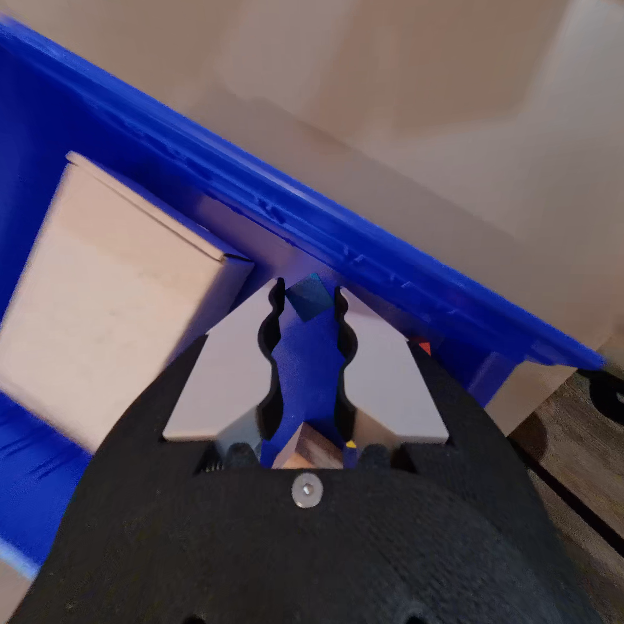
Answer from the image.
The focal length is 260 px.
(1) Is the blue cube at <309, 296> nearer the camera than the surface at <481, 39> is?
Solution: yes
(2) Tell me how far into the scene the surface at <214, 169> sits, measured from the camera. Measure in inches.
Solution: 4.6 in
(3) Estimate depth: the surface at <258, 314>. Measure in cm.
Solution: 10.6 cm
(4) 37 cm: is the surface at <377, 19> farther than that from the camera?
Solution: no
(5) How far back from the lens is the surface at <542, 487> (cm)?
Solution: 89.9 cm
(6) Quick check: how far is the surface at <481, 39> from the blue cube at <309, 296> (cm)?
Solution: 19.8 cm
